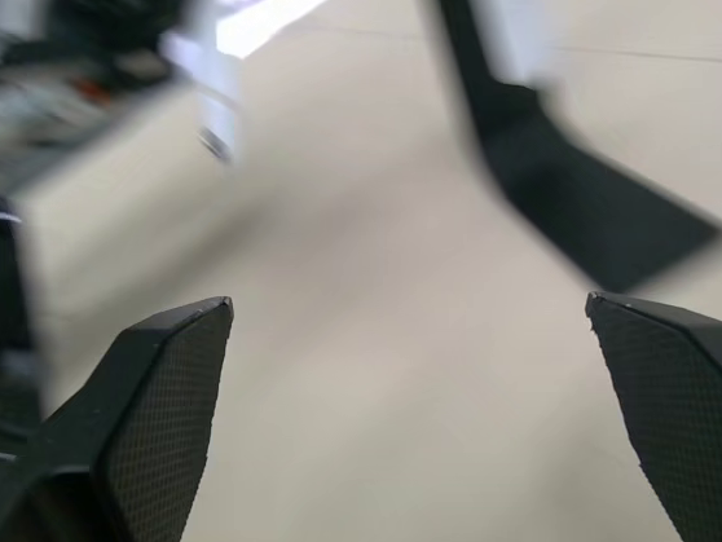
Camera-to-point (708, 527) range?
6.8 cm.
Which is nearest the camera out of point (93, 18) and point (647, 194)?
Point (93, 18).
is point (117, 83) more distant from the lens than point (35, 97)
No.
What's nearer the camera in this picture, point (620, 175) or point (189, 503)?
Point (189, 503).
